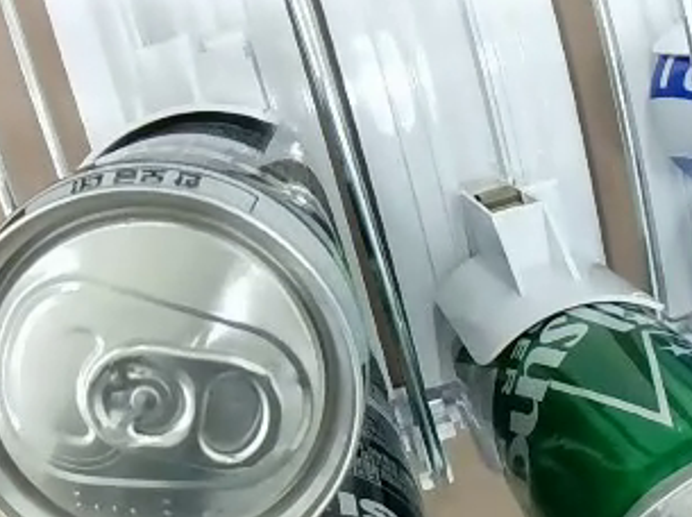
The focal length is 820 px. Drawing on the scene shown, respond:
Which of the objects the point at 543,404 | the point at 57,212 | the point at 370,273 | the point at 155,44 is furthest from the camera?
the point at 370,273

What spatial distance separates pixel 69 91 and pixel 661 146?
0.17m

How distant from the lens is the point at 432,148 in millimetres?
230

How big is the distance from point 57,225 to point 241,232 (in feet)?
0.07

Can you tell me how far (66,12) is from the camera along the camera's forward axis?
0.21m

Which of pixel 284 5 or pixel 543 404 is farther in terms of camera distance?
pixel 284 5

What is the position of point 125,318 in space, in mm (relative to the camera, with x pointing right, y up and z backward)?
(-26, -7, -94)

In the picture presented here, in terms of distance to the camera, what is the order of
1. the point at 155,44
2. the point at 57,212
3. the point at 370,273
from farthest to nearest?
1. the point at 370,273
2. the point at 155,44
3. the point at 57,212

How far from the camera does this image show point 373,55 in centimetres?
22.3

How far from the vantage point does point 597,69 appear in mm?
232

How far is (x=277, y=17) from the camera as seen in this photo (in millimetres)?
219

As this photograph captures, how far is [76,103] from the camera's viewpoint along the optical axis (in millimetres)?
225

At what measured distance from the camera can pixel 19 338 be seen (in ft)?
0.31

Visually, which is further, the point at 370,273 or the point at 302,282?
the point at 370,273

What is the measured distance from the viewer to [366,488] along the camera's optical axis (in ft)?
0.42

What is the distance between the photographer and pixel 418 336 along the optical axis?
24.4 cm

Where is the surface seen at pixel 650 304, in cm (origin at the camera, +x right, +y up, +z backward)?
(6.9, -1.0, -18.0)

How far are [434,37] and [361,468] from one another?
13.3 cm

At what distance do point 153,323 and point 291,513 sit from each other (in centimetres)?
3.1

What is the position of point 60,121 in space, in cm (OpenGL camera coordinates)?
(-8.2, 4.1, -22.7)

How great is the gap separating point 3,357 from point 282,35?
14.7 cm

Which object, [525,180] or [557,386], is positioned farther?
[525,180]
